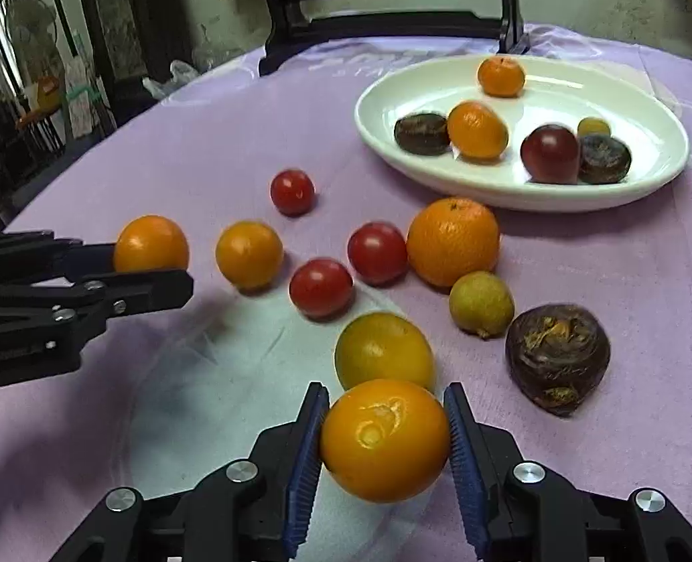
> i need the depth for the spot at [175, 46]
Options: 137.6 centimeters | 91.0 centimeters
137.6 centimeters
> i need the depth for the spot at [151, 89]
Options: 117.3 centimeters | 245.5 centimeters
117.3 centimeters
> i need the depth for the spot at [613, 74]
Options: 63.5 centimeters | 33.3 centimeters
33.3 centimeters
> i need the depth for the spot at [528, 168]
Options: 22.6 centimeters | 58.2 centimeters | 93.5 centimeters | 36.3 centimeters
22.6 centimeters
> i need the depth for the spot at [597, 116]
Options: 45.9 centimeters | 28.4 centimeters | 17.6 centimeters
28.4 centimeters
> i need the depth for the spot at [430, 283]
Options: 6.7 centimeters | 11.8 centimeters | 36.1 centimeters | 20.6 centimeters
20.6 centimeters
